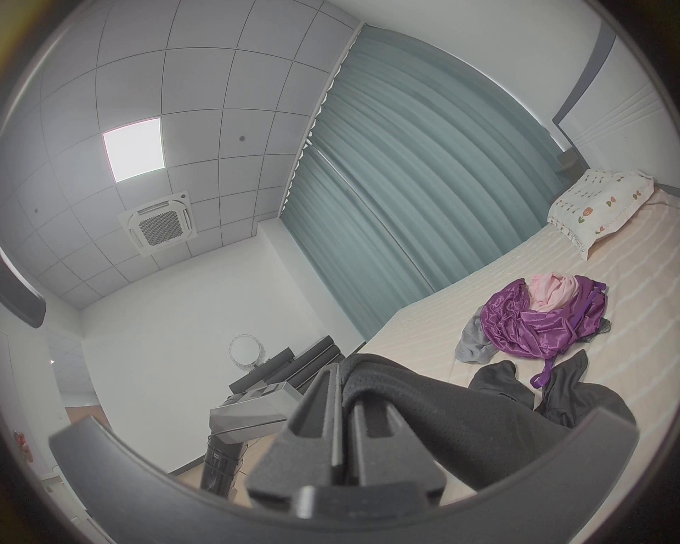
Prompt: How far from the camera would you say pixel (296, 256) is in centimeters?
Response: 325 cm

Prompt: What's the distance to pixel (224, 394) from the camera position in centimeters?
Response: 209 cm

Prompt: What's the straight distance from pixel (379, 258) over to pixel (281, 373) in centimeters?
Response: 203 cm

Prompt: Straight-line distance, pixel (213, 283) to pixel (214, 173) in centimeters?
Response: 179 cm

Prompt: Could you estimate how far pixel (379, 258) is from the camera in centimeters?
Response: 220 cm

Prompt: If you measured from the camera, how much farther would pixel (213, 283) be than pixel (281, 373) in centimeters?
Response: 48 cm

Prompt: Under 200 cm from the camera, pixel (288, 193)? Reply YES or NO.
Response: NO

